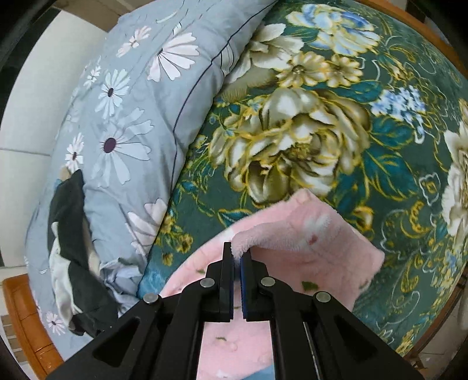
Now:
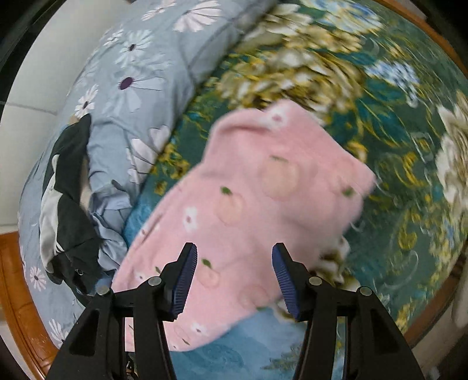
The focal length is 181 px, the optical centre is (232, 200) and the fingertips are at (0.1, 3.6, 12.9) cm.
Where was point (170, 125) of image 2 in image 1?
[165, 198]
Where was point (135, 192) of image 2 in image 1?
[143, 262]
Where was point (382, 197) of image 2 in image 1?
[387, 256]
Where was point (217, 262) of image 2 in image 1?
[231, 336]
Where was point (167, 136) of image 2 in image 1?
[164, 209]
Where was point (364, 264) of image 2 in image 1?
[367, 313]
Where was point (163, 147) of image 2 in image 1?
[162, 219]
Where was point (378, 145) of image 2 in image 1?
[385, 203]
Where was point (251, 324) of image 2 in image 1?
[268, 370]
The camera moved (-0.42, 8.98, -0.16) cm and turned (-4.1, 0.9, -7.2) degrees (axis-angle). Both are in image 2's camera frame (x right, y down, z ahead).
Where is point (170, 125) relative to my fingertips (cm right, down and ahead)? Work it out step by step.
Match in image 1: (165, 198)
Lens distortion: too large to triangulate
Depth by eye ~ 27.4 cm
Right of the camera ~ -10.5 cm
Down from the camera ~ -12.5 cm
From the fingertips = (right, down, depth) - fingertips = (-10.5, -12.5, 27.4) - (0.1, 3.6, 12.9) = (-10.6, -16.1, 14.5) cm
Between the fingers? no
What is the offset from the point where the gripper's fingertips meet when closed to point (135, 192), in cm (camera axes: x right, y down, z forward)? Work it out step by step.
Match in image 1: (143, 262)
Lens distortion: too large to triangulate
Depth by eye ~ 30.7 cm
Right of the camera ~ -18.3 cm
Down from the camera ~ -1.5 cm
From the fingertips = (right, down, depth) - fingertips = (-18.3, -1.5, 30.7) - (0.1, 3.6, 12.9) = (-18.4, -5.1, 17.8) cm
Between the fingers? no
